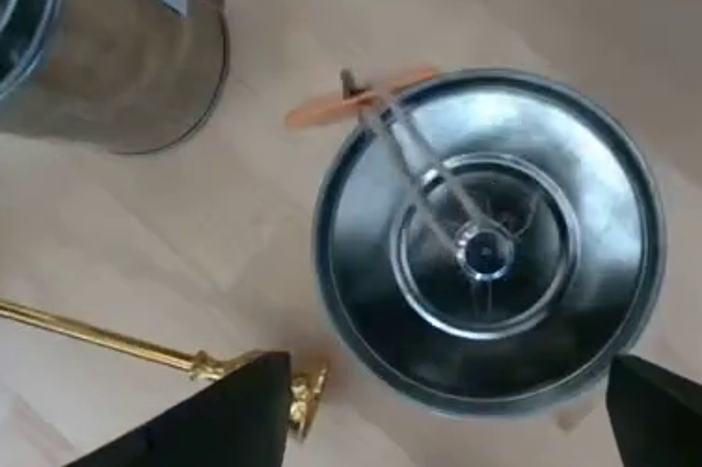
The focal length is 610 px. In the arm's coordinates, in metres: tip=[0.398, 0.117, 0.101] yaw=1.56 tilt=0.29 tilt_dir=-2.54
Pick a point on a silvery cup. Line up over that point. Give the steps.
Silvery cup: at (486, 233)
Going straight down, the gripper lands at: (466, 349)
Offset right in the image ≈ 0.004 m
Offset up in the image ≈ 0.025 m
Image right, in the arm's axes = (cos(yaw), sin(yaw)) = (cos(1.56), sin(1.56)) = (0.011, 1.000)
Image up, in the arm's axes = (-sin(yaw), cos(yaw)) = (-1.000, 0.011)
Move = offset right · image right + offset up · image up = 0.004 · (0.011, 1.000) + 0.025 · (-1.000, 0.011) = (-0.025, 0.004) m
Target = tip + move = (0.398, 0.117) + (-0.025, 0.004) = (0.373, 0.121) m
Length of the move = √((-0.025)² + 0.004²) = 0.025 m
Lined up before the move (within 0.02 m)? 0.025 ≥ 0.02, so no
